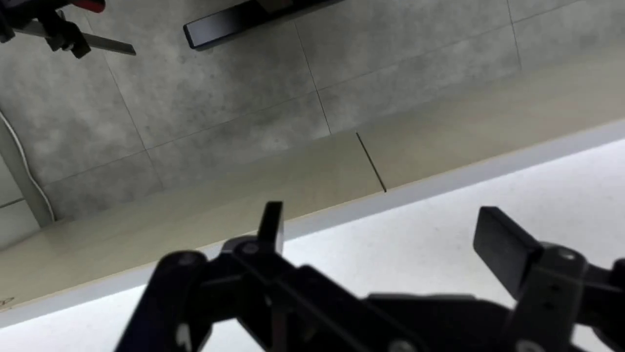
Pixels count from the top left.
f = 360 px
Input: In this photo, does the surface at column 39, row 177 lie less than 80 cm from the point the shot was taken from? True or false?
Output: False
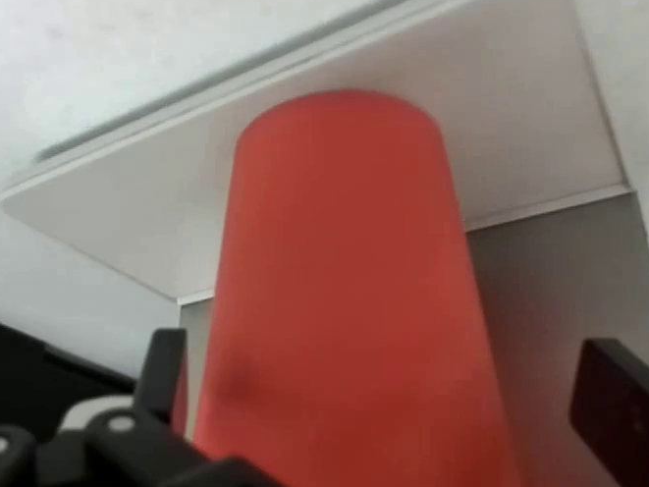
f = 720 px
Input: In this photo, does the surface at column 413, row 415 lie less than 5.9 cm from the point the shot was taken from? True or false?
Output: False
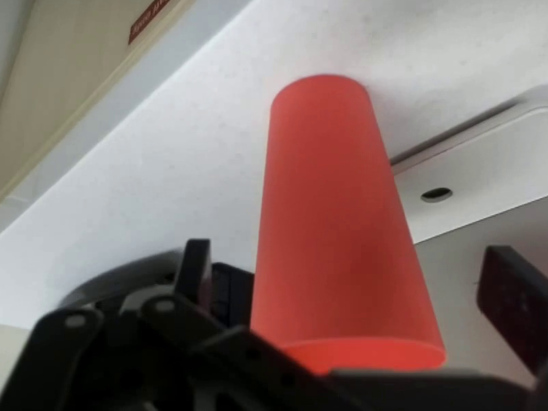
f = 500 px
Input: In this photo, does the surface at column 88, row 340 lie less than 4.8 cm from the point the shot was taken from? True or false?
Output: False
